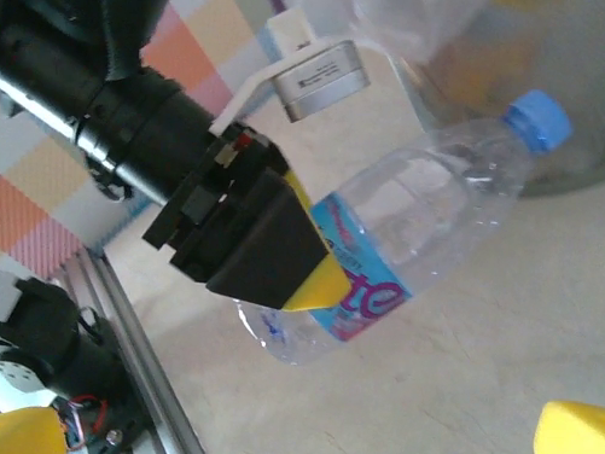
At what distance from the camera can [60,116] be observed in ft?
0.72

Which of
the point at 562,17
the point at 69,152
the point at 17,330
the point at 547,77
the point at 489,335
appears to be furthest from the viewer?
the point at 69,152

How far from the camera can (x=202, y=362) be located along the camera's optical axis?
18.41 inches

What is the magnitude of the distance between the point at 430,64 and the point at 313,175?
25.0cm

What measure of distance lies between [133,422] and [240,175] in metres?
0.33

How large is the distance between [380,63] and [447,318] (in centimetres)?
43.6

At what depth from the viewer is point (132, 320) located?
1.859ft

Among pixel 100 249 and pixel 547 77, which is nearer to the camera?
pixel 547 77

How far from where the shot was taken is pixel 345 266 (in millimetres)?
246

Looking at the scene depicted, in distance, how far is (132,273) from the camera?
25.19 inches

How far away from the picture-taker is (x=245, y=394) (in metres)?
0.42

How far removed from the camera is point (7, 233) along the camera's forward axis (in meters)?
0.69

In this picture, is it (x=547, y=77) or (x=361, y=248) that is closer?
(x=361, y=248)

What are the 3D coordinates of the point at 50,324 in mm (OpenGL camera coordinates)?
(-236, -91, -432)

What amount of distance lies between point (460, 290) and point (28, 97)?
1.069ft

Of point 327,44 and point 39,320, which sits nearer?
point 327,44

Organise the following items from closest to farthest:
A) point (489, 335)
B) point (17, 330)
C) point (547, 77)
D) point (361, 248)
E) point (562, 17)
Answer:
point (361, 248)
point (562, 17)
point (547, 77)
point (489, 335)
point (17, 330)

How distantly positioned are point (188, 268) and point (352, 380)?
0.21 metres

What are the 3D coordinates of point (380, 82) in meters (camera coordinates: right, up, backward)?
(0.106, 0.195, -0.654)

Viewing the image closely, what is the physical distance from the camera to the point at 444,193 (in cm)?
25.1

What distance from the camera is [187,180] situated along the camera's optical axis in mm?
210

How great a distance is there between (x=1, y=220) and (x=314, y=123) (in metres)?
0.48

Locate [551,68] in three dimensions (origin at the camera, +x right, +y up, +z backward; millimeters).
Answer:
(164, 105, -320)
